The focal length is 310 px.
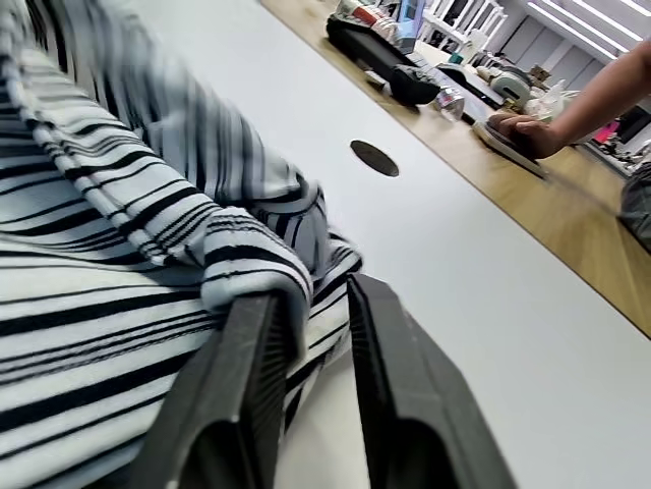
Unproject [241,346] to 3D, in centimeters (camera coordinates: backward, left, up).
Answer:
(-6.4, 1.7, -1.7)

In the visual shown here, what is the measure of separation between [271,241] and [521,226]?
0.331m

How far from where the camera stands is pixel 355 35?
49.1 cm

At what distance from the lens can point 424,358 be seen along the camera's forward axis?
6.3 centimetres

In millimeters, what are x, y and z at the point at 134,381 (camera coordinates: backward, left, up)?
(-76, 46, -29)

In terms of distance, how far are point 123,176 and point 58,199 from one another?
2.2 centimetres

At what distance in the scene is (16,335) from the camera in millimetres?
73

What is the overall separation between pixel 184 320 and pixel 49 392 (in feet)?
0.109

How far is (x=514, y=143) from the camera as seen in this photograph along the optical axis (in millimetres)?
566

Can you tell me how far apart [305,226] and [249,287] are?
0.051 m

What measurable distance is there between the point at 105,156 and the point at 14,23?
0.081 meters

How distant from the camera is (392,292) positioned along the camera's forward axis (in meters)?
0.082

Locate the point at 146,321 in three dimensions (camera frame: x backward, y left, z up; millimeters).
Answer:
(-87, 50, -16)

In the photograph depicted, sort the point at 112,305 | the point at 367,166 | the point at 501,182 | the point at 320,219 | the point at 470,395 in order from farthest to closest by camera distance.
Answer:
the point at 501,182 → the point at 367,166 → the point at 320,219 → the point at 112,305 → the point at 470,395

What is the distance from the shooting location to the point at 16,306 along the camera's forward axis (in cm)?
7.7

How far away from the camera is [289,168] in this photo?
0.129 m

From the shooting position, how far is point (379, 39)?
53.2 cm

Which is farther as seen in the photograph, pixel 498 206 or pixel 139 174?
pixel 498 206

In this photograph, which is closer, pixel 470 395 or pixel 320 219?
pixel 470 395

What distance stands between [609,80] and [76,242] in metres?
0.782

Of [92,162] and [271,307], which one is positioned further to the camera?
[92,162]

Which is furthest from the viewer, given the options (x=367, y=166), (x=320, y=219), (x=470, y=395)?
(x=367, y=166)

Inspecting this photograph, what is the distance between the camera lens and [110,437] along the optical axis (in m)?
0.068
